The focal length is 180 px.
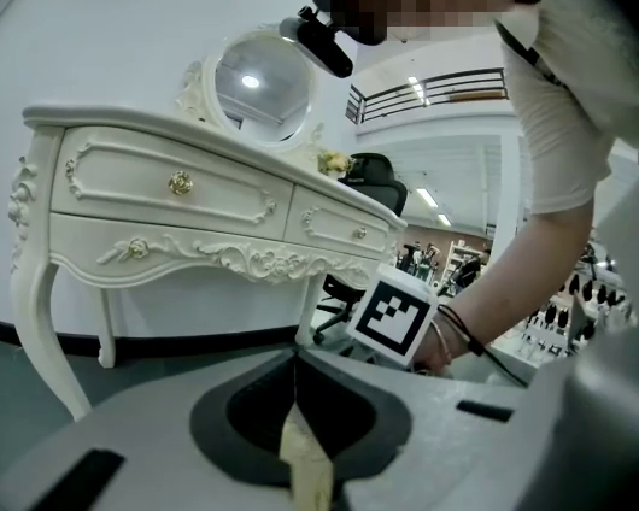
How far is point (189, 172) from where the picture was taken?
0.205 meters

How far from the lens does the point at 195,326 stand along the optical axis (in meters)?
0.634

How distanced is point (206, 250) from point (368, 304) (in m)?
0.242

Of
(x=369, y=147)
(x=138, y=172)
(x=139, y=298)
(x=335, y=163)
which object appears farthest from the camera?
(x=369, y=147)

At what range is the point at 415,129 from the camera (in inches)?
88.78

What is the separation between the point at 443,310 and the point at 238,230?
31.0cm

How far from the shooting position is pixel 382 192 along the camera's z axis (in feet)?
2.895

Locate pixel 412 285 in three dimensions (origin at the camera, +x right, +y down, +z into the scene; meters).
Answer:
(0.085, 0.026, 0.157)

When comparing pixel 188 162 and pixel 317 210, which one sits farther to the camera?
pixel 317 210

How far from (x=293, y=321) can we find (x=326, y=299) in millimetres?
450

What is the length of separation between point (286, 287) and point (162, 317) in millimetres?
581

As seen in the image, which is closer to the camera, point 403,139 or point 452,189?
point 403,139

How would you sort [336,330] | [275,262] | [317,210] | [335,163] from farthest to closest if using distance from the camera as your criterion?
[336,330] → [335,163] → [317,210] → [275,262]

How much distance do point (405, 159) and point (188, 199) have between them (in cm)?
400.3

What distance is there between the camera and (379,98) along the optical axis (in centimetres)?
286.1

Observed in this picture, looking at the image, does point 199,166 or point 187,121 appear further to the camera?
point 199,166

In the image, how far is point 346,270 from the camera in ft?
1.583

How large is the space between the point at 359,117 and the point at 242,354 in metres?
4.097

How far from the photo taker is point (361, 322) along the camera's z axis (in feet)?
0.514

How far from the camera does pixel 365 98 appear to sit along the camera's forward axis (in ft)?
9.883

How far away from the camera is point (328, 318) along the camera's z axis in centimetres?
136.6

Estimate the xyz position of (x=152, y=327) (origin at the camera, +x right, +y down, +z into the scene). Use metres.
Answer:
(-0.648, 0.284, 0.510)

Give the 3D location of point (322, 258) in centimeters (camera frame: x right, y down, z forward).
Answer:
(0.7, 0.7, 42.2)
